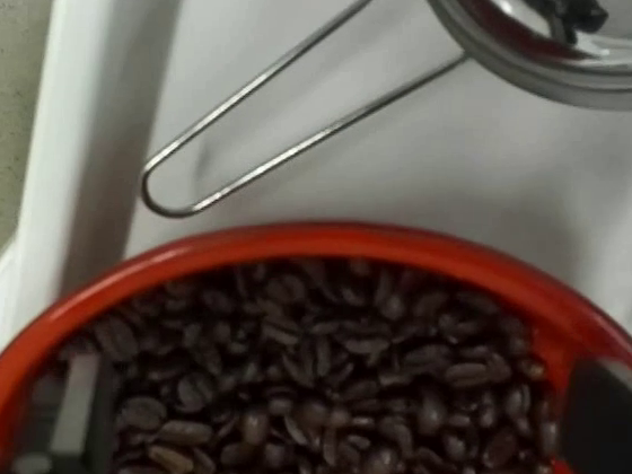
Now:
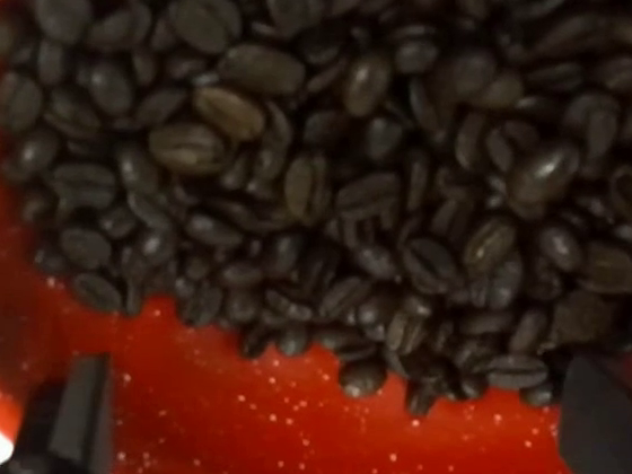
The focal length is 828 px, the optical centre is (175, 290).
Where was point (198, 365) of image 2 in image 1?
out of view
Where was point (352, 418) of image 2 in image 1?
out of view
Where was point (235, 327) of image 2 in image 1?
out of view
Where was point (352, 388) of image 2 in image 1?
out of view
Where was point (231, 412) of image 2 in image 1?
out of view
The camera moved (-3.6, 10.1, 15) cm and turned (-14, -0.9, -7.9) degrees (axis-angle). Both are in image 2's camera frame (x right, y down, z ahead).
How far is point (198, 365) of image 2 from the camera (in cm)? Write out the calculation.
Same point in image 1: out of view, so can't triangulate
Depth by eye ≈ 18.3 cm
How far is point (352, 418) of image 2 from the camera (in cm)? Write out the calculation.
Same point in image 1: out of view, so can't triangulate
Depth by eye ≈ 18.4 cm
